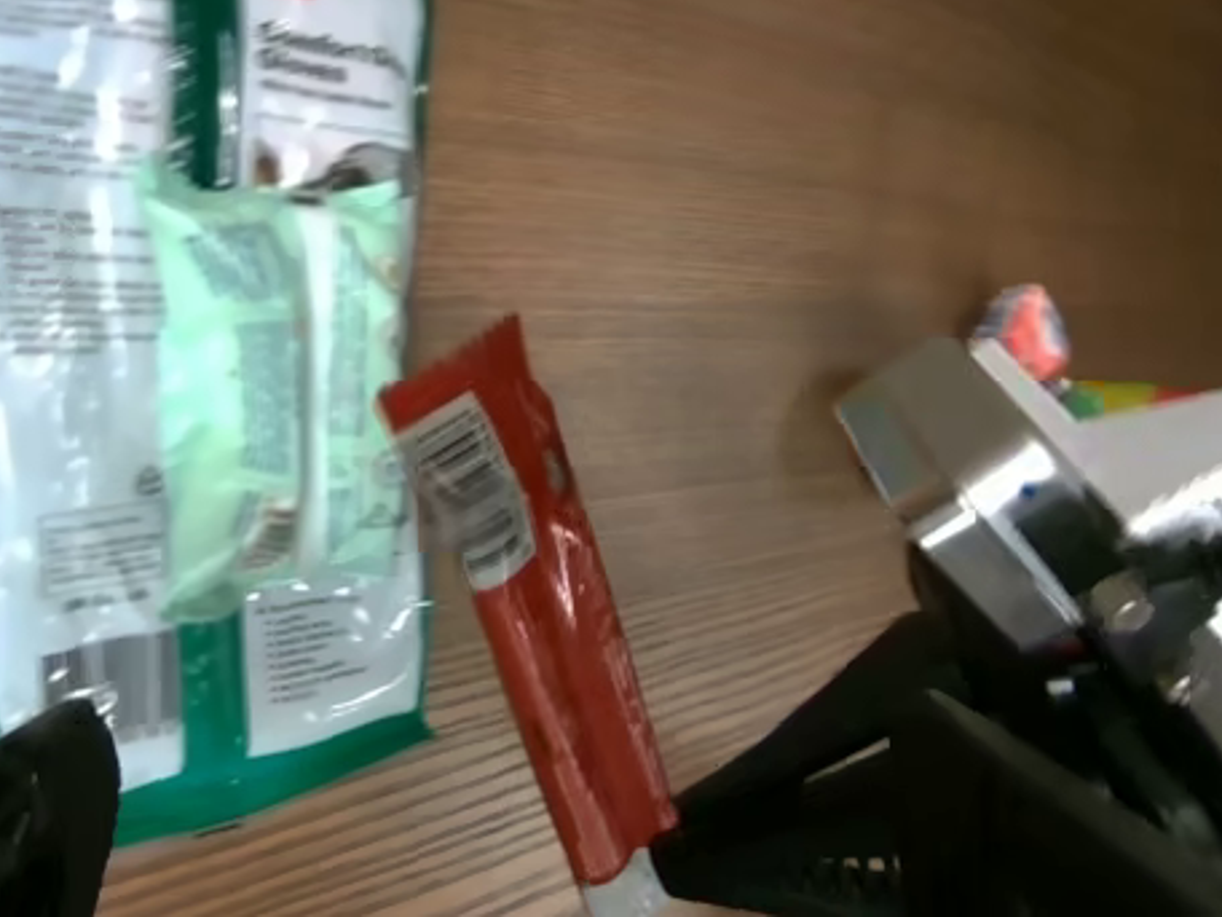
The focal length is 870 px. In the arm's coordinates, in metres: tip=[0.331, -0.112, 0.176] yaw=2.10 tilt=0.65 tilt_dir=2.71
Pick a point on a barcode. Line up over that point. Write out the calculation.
Barcode: pixel (470, 478)
Going straight down, the gripper lands at: (185, 513)
Offset right in the image ≈ 0.027 m
Offset up in the image ≈ 0.020 m
Image right, in the arm's axes = (cos(yaw), sin(yaw)) = (cos(2.10), sin(2.10)) = (-0.505, 0.863)
Image up, in the arm's axes = (-sin(yaw), cos(yaw)) = (-0.863, -0.505)
Move = offset right × image right + offset up × image up = 0.027 × (-0.505, 0.863) + 0.020 × (-0.863, -0.505) = (-0.031, 0.013) m
Target = tip + move = (0.331, -0.112) + (-0.031, 0.013) = (0.300, -0.099) m
Distance to move = √((-0.031)² + 0.013²) = 0.034 m
Lined up already (within 0.02 m)? 0.034 ≥ 0.02, so no
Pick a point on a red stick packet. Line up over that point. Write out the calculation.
Red stick packet: pixel (537, 634)
Going straight down, the gripper lands at: (185, 513)
Offset right in the image ≈ 0.043 m
Offset up in the image ≈ -0.010 m
Image right, in the arm's axes = (cos(yaw), sin(yaw)) = (cos(2.10), sin(2.10)) = (-0.505, 0.863)
Image up, in the arm's axes = (-sin(yaw), cos(yaw)) = (-0.863, -0.505)
Move = offset right × image right + offset up × image up = 0.043 × (-0.505, 0.863) + (-0.010) × (-0.863, -0.505) = (-0.013, 0.042) m
Target = tip + move = (0.331, -0.112) + (-0.013, 0.042) = (0.318, -0.070) m
Distance to move = √((-0.013)² + 0.042²) = 0.044 m
Lined up already (within 0.02 m)? 0.044 ≥ 0.02, so no
